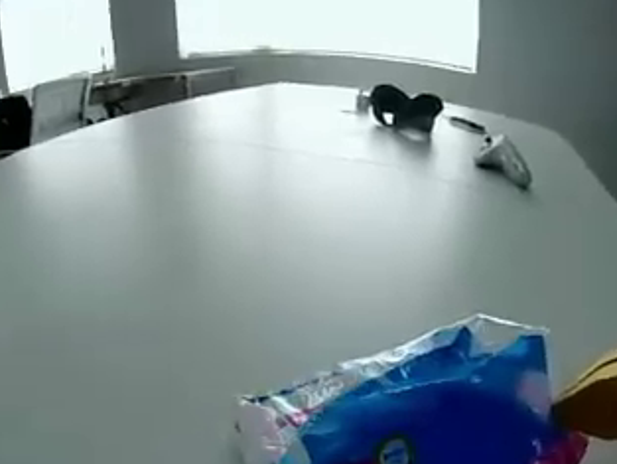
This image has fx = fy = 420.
What depth does the camera see the white worktop at (164, 265) at? Measure in cm.
=> 29.2
What's the z-distance of point (440, 198) from the camera? Measure in cm.
=> 45.0
80 cm — is point (521, 109) closer than that to the camera? Write 1 for yes and 0 for no.
=> 0
Can you tell how far point (233, 336) is from the camera? Measure in cm.
=> 22.2
Tell me how far into the scene point (334, 445) sits, measured from the camera. Measure in cm.
=> 11.9
